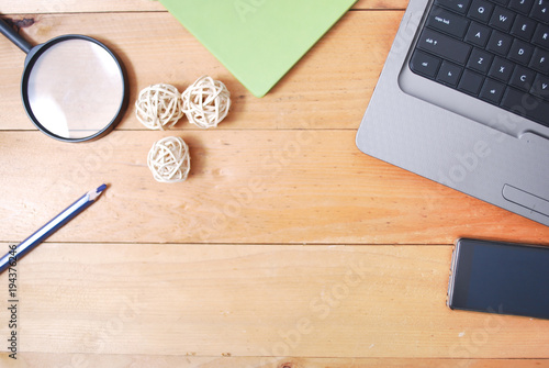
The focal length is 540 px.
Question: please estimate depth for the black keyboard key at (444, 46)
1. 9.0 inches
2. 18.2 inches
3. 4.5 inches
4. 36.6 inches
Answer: 2. 18.2 inches

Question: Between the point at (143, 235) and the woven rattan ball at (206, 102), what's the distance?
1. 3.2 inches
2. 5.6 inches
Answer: 2. 5.6 inches

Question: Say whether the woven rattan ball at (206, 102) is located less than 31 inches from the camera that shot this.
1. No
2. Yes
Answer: 2. Yes

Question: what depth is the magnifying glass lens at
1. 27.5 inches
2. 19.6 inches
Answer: 2. 19.6 inches

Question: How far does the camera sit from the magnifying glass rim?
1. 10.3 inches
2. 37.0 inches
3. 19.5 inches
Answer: 3. 19.5 inches

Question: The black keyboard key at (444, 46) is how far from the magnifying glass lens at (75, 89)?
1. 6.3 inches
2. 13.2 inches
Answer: 2. 13.2 inches

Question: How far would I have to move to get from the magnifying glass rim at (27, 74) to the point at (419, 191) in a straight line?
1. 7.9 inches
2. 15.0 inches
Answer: 2. 15.0 inches

